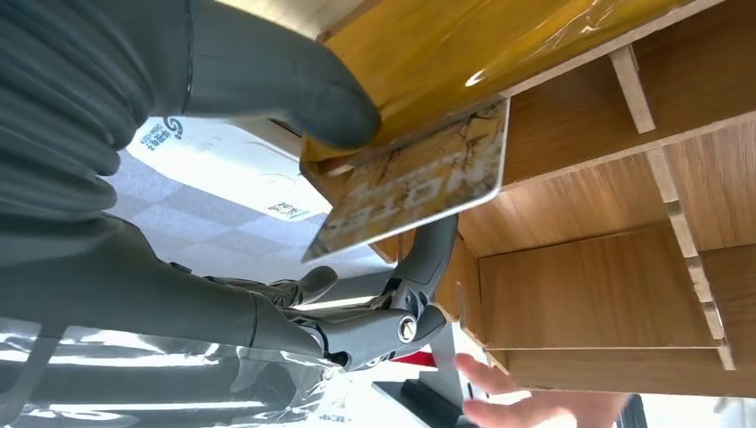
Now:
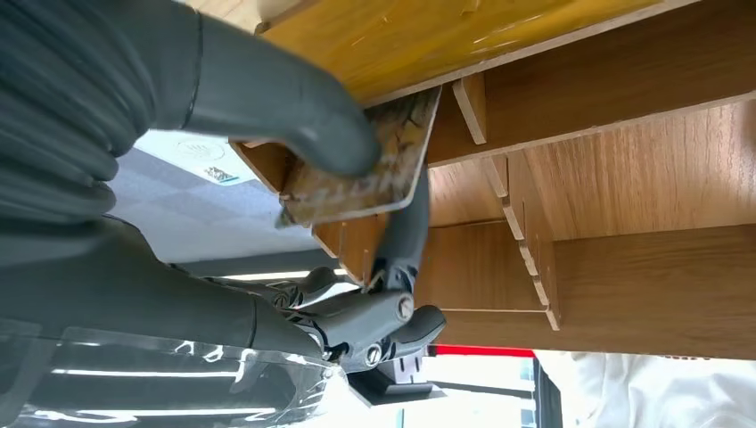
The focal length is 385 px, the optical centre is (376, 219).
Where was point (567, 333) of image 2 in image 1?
[744, 372]
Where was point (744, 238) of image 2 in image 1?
out of view
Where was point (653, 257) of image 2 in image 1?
out of view
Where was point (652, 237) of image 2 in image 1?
out of view
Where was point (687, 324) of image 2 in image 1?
out of view
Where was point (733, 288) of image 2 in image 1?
out of view
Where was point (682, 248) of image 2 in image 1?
out of view
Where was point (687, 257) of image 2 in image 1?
out of view
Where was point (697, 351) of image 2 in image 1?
out of view
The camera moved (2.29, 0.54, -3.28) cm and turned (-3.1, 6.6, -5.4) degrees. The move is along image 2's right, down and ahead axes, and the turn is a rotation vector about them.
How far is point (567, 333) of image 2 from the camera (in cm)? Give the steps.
Match in image 1: (744, 372)
Lens distortion: small
Corrected for the turn = (744, 372) rotated by (3.1, -6.6, 5.4) degrees = (648, 364)
Parallax in x = 648 - 567 = 81 px
Pixels from centre = 648 - 376 = 272 px
Depth = (focal length * move right - pixels from centre * move ahead) / parallax = (385 * 2.29 - 272 * (-3.28)) / 81 = (881.65 - (-892.16)) / 81 = 1773.81 / 81 = 21.9 cm
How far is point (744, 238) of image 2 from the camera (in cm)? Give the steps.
Match in image 1: out of view, so can't triangulate
Depth ≈ 18.3 cm
